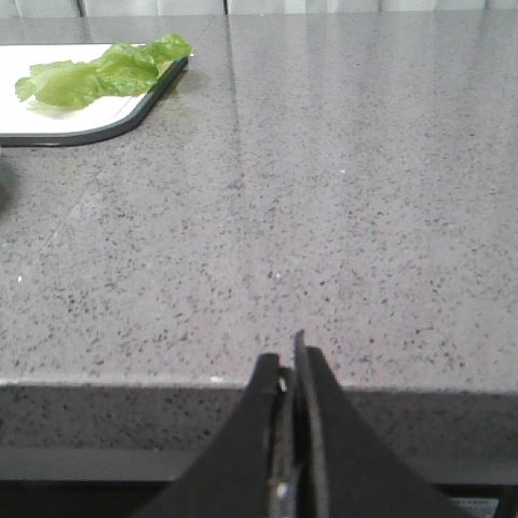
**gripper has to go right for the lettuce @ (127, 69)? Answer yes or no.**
no

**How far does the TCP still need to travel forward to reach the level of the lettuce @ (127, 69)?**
35.3 cm ahead.

